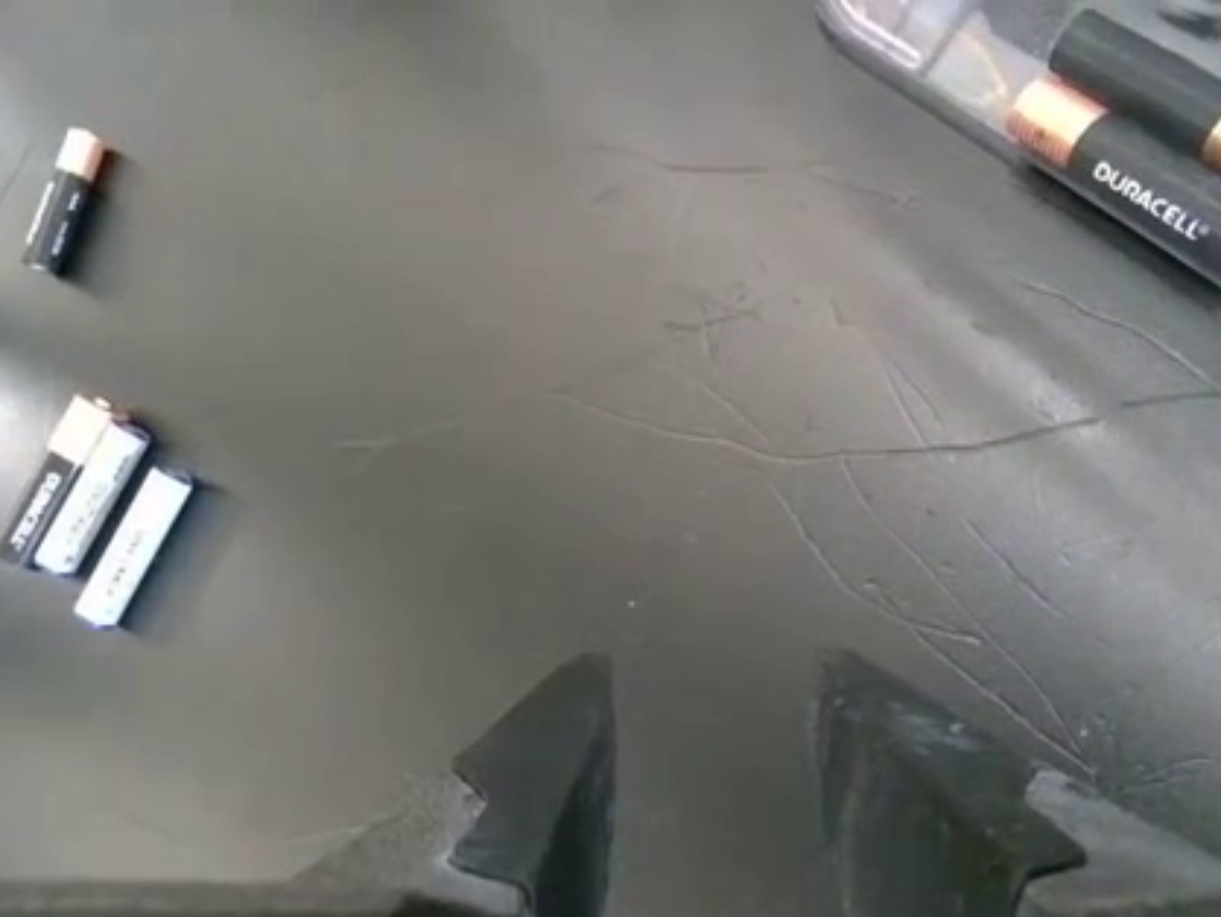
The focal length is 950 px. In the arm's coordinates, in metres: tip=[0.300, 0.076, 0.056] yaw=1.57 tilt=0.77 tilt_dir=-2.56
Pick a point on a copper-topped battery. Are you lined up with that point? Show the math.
Copper-topped battery: pixel (1219, 121)
Going straight down, the gripper lands at: (835, 721)
Error right in the picture: about 0.069 m
Error up in the picture: about 0.090 m
Picture right, in the arm's axes = (cos(yaw), sin(yaw)) = (cos(1.57), sin(1.57)) = (0.001, 1.000)
Picture up, in the arm's axes = (-sin(yaw), cos(yaw)) = (-1.000, 0.001)
Move = error right * picture right + error up * picture up = 0.069 * (0.001, 1.000) + 0.090 * (-1.000, 0.001) = (-0.090, 0.069) m
Goal = tip + move = (0.300, 0.076) + (-0.090, 0.069) = (0.210, 0.145) m
Length of the move = sqrt((-0.090)^2 + 0.069^2) = 0.113 m
Lined up (within 0.02 m)? 0.113 >= 0.02, so no
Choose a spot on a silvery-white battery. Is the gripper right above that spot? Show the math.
Silvery-white battery: pixel (115, 582)
Going straight down, the gripper lands at: (835, 721)
Error right in the picture: about -0.173 m
Error up in the picture: about 0.038 m
Picture right, in the arm's axes = (cos(yaw), sin(yaw)) = (cos(1.57), sin(1.57)) = (0.001, 1.000)
Picture up, in the arm's axes = (-sin(yaw), cos(yaw)) = (-1.000, 0.001)
Move = error right * picture right + error up * picture up = -0.173 * (0.001, 1.000) + 0.038 * (-1.000, 0.001) = (-0.038, -0.173) m
Goal = tip + move = (0.300, 0.076) + (-0.038, -0.173) = (0.262, -0.097) m
Length of the move = sqrt((-0.038)^2 + (-0.173)^2) = 0.177 m
Lined up (within 0.02 m)? 0.177 >= 0.02, so no
